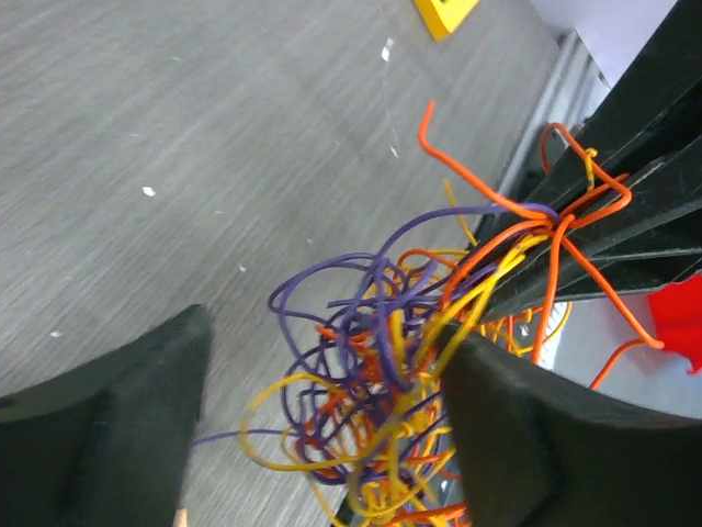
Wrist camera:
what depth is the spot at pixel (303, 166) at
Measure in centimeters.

I'd estimate 30.0 cm.

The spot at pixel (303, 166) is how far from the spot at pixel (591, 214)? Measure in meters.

About 0.195 m.

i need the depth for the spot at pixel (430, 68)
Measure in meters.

I'd say 0.410 m.

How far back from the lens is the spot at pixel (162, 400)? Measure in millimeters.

The spot at pixel (162, 400) sits about 104 mm away.

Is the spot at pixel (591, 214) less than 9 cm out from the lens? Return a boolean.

False

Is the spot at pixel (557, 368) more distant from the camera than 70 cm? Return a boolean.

False

